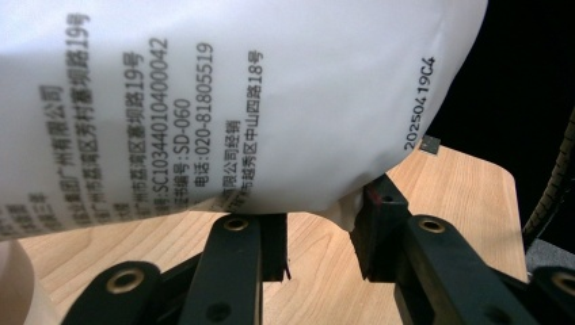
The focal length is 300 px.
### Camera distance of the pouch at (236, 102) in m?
0.054 metres.

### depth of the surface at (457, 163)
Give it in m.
0.338 metres.

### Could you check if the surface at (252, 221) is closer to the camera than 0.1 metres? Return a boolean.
True

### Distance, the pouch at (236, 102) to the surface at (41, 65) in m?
0.030 metres.

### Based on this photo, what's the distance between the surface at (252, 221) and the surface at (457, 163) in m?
0.336 metres.

